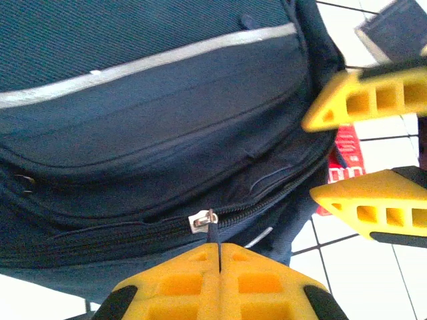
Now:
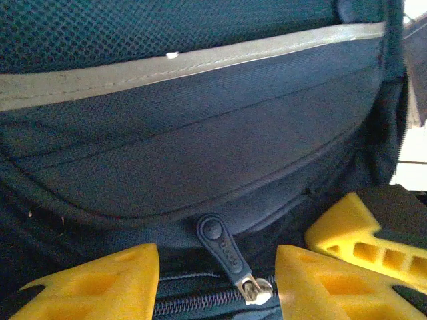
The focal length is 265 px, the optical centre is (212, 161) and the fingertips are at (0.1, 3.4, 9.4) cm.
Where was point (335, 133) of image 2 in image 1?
[263, 99]
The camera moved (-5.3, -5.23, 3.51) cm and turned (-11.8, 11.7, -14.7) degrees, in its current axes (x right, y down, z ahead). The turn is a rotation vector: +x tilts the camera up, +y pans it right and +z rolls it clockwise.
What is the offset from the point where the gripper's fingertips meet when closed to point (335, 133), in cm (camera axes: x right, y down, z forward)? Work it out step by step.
Same point in image 1: (263, 99)
Lens distortion: small
With the camera's turn undone = (263, 99) rotated by (11.8, -11.7, 14.7) degrees = (232, 50)
Disparity in x = 232 − 335 = -103 px
Pixels from centre = 232 − 212 = 20 px
Depth = (focal length × move right − pixels from centre × move ahead) ÷ disparity = (265 × (-5.3) − 20 × 3.51) ÷ (-103) = (-1404.5 − 70.2) ÷ (-103) = -1474.7 ÷ (-103) = 14.3 cm
Right of the camera = (x − centre x) × depth ÷ focal length = (335 − 212) × 14.3 ÷ 265 = 6.6 cm
Down from the camera = (y − centre y) × depth ÷ focal length = (133 − 161) × 14.3 ÷ 265 = -1.5 cm
From the fingertips = (right, down, depth) − fingertips = (6.6, -1.5, 14.3) − (0.1, 3.4, 9.4) = (6.5, -4.9, 4.9) cm
Between the fingers? no
